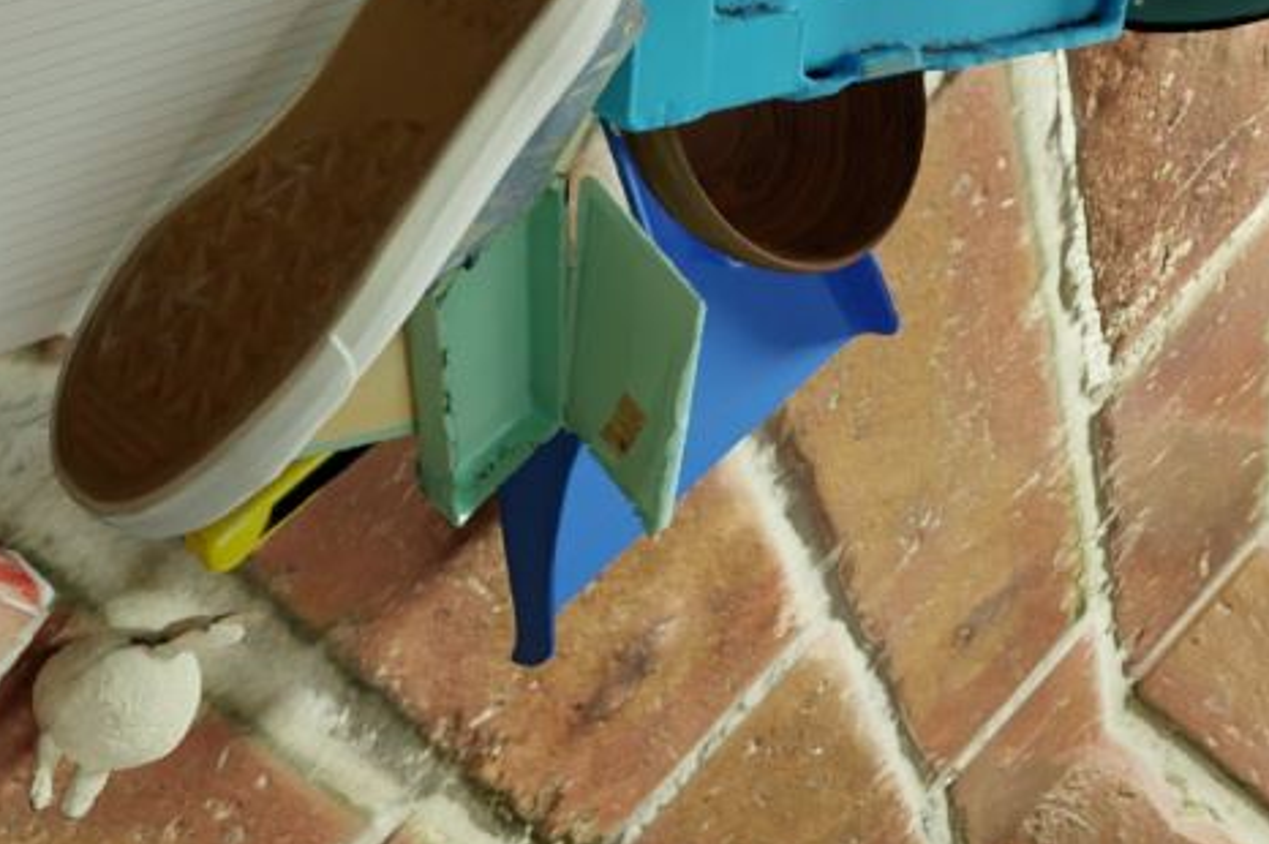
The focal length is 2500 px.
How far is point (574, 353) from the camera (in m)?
0.877
